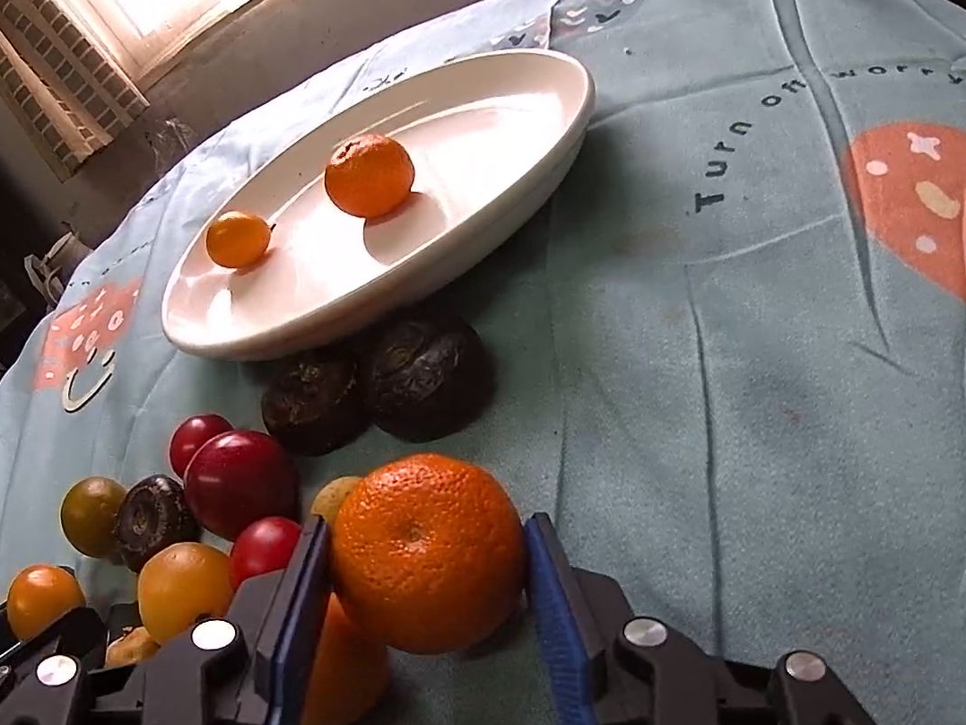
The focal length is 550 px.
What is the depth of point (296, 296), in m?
0.261
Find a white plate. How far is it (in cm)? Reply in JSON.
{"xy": [491, 130], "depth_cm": 27.4}
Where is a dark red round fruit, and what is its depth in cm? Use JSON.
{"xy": [262, 547], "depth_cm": 15.1}
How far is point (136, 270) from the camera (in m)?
0.432
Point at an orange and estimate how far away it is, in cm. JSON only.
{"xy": [427, 547], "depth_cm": 10.2}
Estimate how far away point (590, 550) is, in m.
0.127
